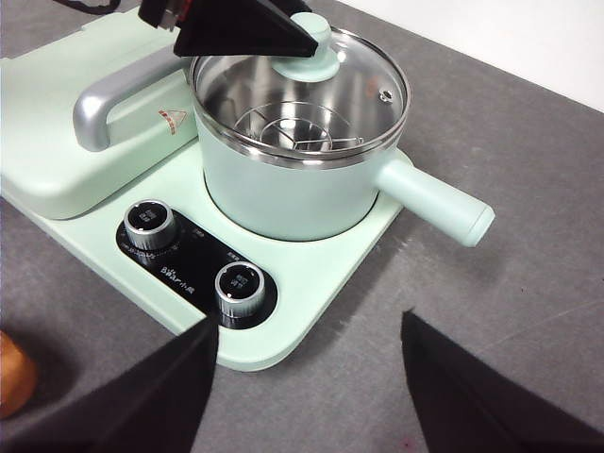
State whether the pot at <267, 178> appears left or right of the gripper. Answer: left
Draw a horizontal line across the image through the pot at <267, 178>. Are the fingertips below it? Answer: yes
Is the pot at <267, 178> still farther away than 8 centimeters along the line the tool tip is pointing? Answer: yes
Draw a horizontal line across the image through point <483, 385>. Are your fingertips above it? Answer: yes
